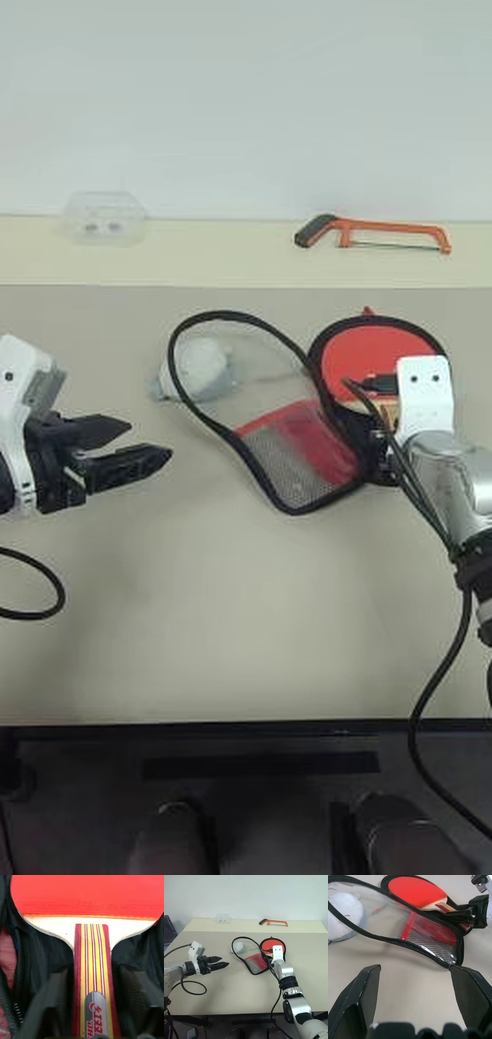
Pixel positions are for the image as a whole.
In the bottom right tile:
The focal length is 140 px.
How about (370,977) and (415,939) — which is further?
(415,939)

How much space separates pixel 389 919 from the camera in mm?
277

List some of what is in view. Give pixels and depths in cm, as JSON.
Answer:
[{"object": "paddle-shaped black fabric zip case", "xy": [459, 948], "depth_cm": 24.9}]

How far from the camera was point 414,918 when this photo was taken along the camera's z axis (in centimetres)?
25.2

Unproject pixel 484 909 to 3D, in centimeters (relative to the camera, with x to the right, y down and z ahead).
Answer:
(13.3, -8.5, 24.5)

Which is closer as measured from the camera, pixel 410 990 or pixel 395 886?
pixel 410 990

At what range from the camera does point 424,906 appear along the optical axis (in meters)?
0.32

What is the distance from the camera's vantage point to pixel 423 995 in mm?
196

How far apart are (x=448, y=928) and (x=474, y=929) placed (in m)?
0.08

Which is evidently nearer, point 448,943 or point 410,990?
point 410,990

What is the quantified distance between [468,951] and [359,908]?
0.21 meters

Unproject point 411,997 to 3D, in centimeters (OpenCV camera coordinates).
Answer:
(0.2, 5.7, 19.0)

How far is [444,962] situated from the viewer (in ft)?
0.71

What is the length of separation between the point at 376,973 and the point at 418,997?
12.0 centimetres

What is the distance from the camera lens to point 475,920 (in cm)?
26.5

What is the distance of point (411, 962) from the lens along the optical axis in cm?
22.5

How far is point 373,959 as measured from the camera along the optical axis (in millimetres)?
213

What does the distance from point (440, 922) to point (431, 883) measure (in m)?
0.20
